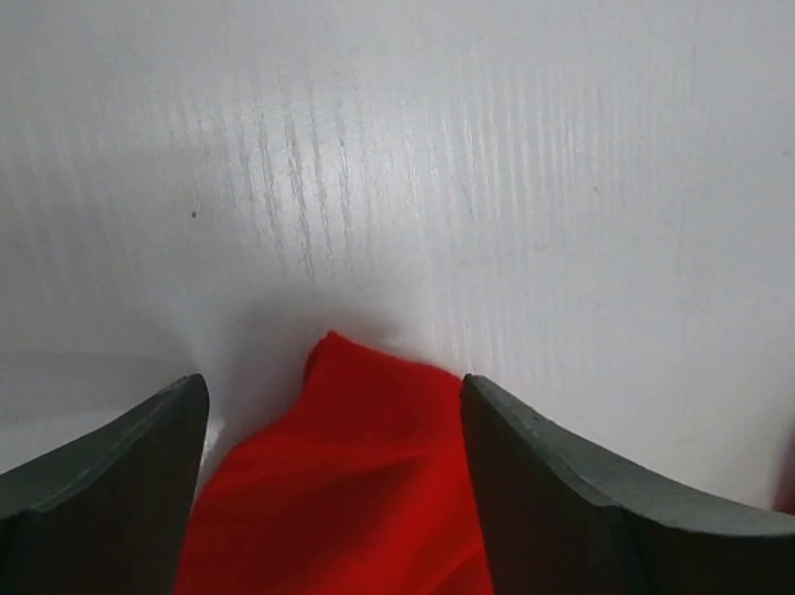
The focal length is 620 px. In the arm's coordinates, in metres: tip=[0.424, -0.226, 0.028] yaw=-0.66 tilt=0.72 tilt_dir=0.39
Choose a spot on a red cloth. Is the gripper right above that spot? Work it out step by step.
Red cloth: pixel (334, 572)
Where the gripper would land: (319, 378)
Offset right in the image ≈ 0.000 m
Offset up in the image ≈ -0.049 m
Image right, in the arm's axes = (cos(yaw), sin(yaw)) = (cos(-0.66), sin(-0.66)) = (0.790, -0.613)
Image up, in the arm's axes = (-sin(yaw), cos(yaw)) = (0.613, 0.790)
Move = offset right × image right + offset up × image up = 0.000 × (0.790, -0.613) + (-0.049) × (0.613, 0.790) = (-0.030, -0.039) m
Target = tip + move = (0.424, -0.226) + (-0.030, -0.039) = (0.394, -0.265) m
Distance to move = √((-0.030)² + (-0.039)²) = 0.049 m
Lined up (within 0.02 m)? 0.049 ≥ 0.02, so no
